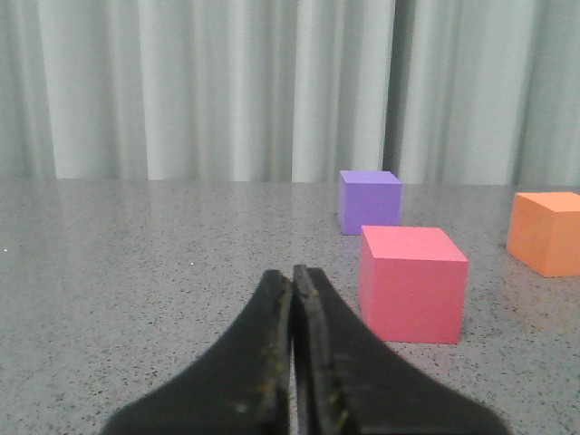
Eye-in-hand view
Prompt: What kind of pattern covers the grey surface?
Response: Fine dark and light speckles

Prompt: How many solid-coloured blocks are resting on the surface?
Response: There are three blocks on the surface.

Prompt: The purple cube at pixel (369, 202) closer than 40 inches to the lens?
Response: Yes

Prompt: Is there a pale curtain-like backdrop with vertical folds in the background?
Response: Yes, there is

